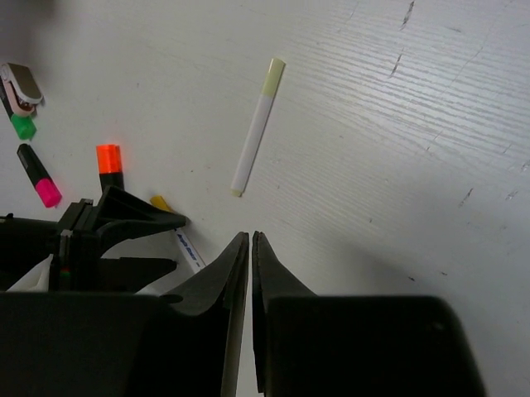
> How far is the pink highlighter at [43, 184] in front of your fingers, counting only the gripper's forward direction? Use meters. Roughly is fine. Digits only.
0.21
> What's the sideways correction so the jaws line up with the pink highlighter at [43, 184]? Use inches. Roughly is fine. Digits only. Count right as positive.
-12
